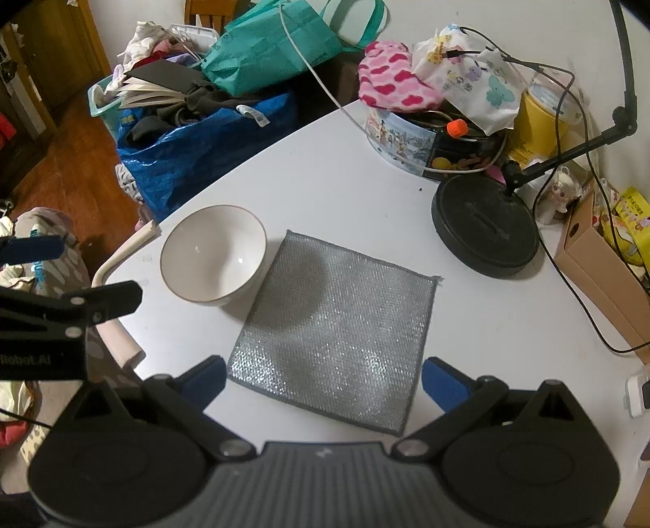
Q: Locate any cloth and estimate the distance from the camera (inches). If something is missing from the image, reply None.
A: (337, 329), 12.4in
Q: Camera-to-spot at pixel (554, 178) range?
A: 13.0in.
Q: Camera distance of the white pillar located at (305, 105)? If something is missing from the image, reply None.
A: None
